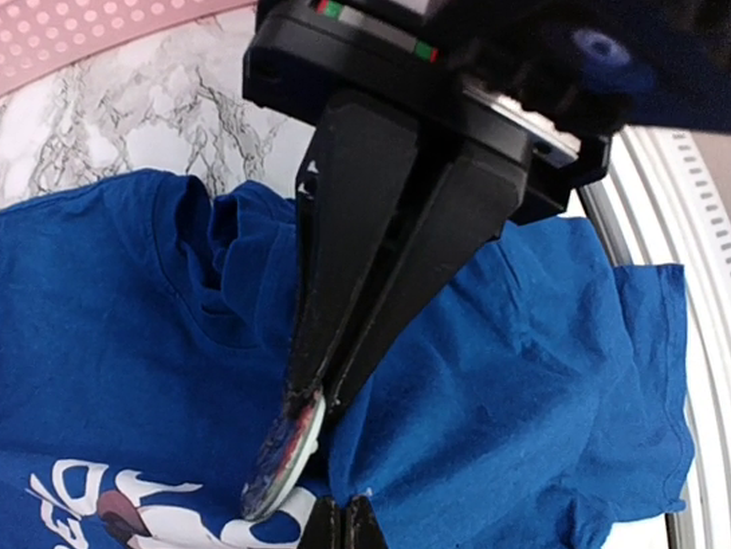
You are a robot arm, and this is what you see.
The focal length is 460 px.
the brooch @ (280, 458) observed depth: 0.101 meters
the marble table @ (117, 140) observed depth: 0.249 meters
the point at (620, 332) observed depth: 0.220 meters
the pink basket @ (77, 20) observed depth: 0.231 meters
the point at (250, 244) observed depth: 0.199 meters
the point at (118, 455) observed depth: 0.173 meters
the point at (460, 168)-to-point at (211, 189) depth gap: 0.147 meters
